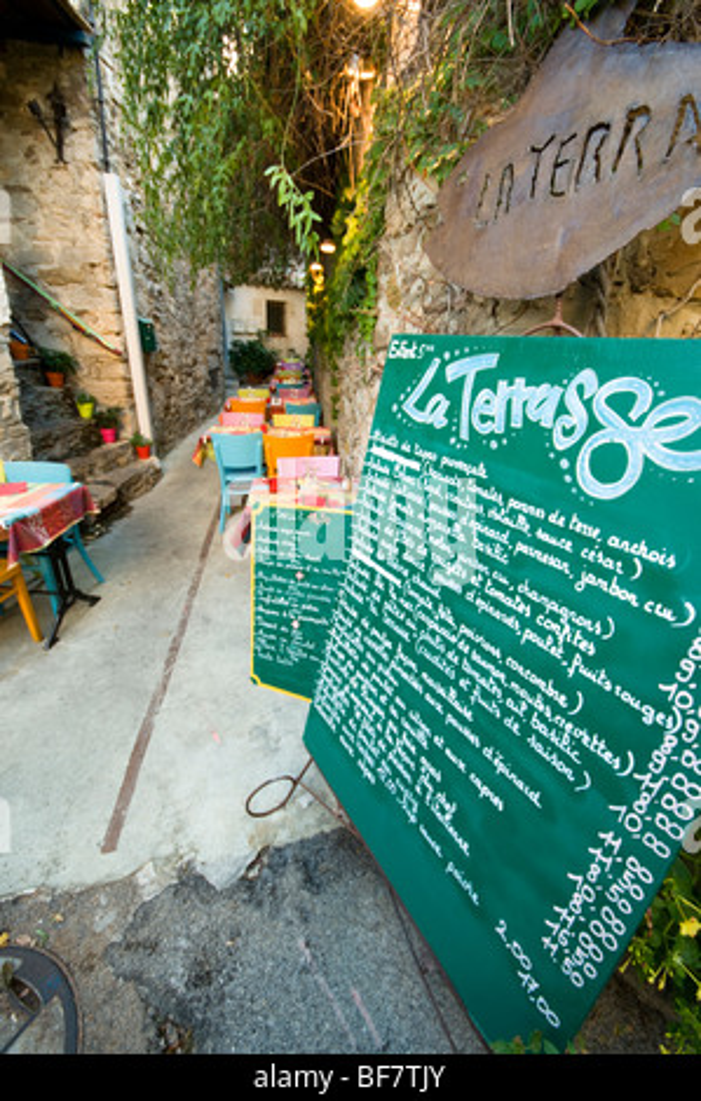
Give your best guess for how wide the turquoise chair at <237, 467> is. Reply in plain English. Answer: The turquoise chair at <237, 467> measures 1.2 ft across.
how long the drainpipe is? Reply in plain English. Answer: Measured along its longest side, the drainpipe is about 7.5 ft.
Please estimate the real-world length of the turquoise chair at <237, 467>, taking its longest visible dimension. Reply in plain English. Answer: A ruler laid along the turquoise chair at <237, 467> would read about 2.5 ft.
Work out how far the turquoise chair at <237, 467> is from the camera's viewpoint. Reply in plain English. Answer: The depth of the turquoise chair at <237, 467> is 13.5 ft.
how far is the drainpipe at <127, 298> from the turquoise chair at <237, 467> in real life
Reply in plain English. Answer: From the turquoise chair at <237, 467> to the drainpipe at <127, 298> it is 6.8 ft.
